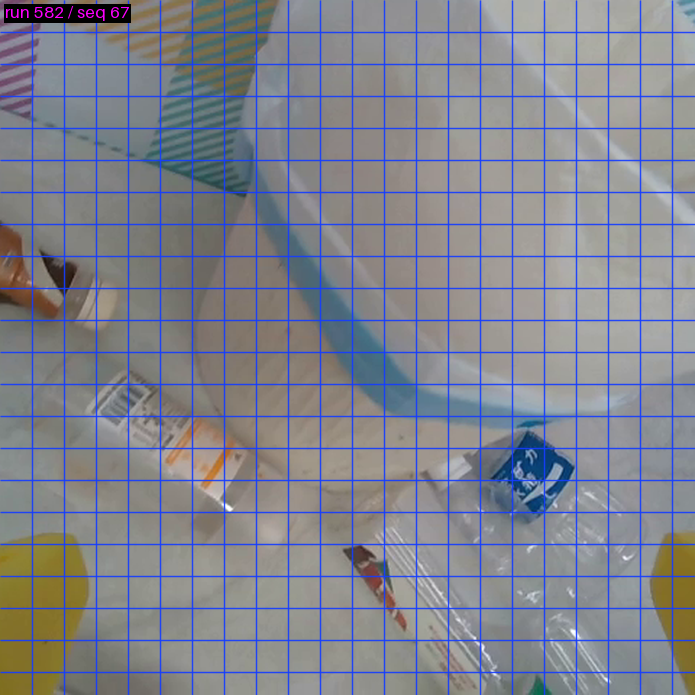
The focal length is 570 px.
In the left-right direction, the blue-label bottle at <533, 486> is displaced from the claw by 13.1 centimeters to the right.
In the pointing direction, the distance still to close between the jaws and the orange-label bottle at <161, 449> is 17.7 centimeters.
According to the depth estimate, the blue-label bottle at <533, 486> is 43.9 centimeters from the camera.
